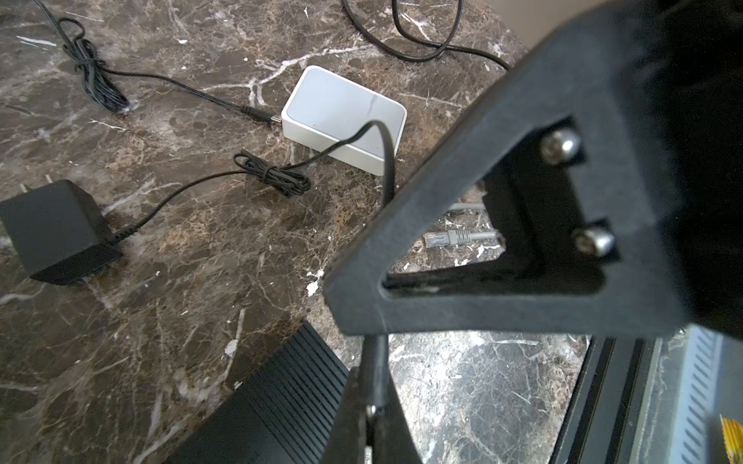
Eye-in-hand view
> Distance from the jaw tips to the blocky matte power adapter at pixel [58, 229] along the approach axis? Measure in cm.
I'd say 7.8 cm.
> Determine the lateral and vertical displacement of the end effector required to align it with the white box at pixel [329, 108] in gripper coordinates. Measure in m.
Go 0.031 m left and 0.075 m up.
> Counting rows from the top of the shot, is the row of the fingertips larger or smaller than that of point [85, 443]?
The row number is smaller for the fingertips.
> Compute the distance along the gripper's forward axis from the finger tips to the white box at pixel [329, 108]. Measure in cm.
19.3 cm more.
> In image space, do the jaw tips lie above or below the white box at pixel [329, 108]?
The jaw tips appear below the white box at pixel [329, 108] in the frame.
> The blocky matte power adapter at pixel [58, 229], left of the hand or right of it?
Should be left.
